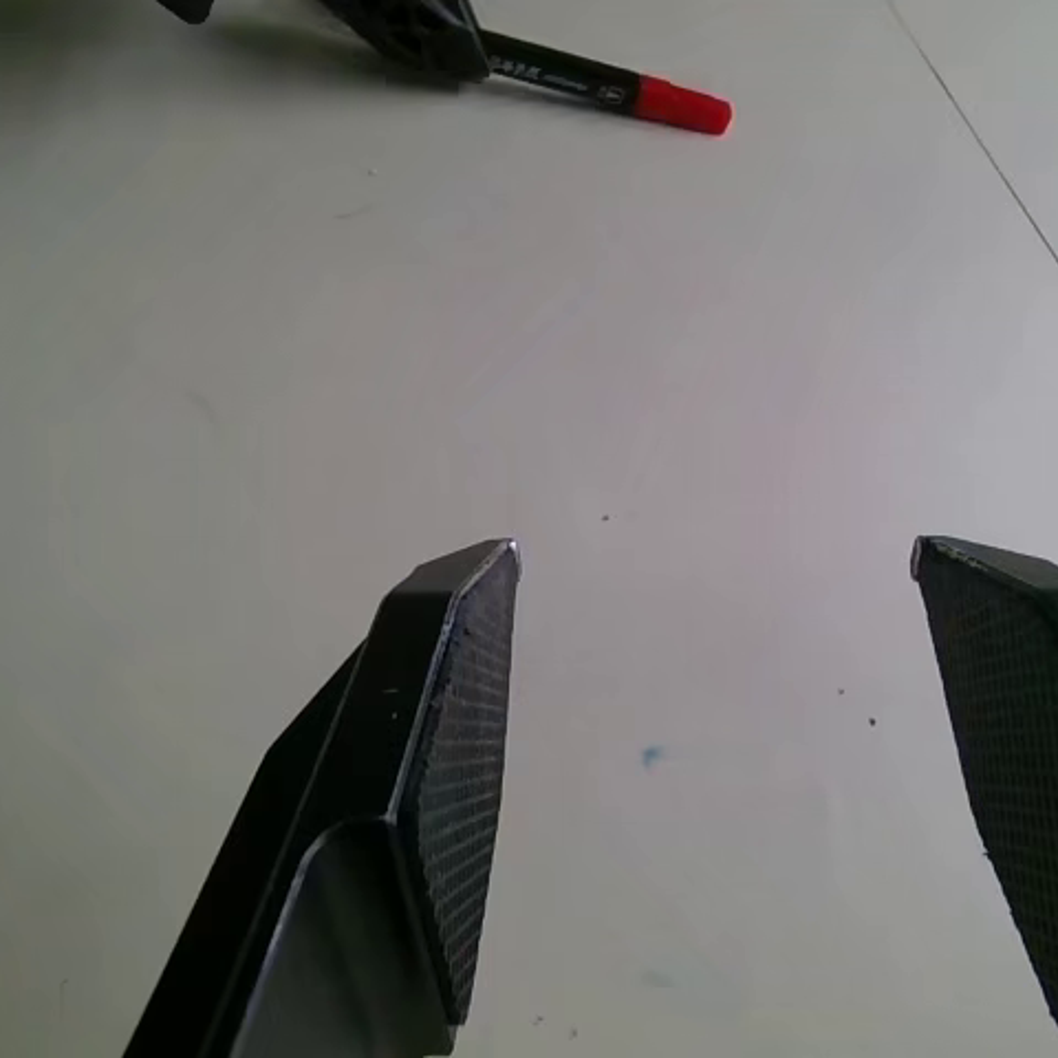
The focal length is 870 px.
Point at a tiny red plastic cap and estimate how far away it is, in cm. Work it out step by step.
Position in the image: (671, 104)
Edge pixels: (638, 95), (730, 118)
Span in pixels = sqrt((730 - 638)^2 + (118 - 95)^2) = 95 px
Actual span ≈ 3.3 cm
Depth = focal length * actual span / span in pixels = 870 * 3.3 / 95 = 30.2 cm
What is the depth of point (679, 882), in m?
0.160
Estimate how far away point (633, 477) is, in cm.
21.2
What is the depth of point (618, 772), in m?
0.169
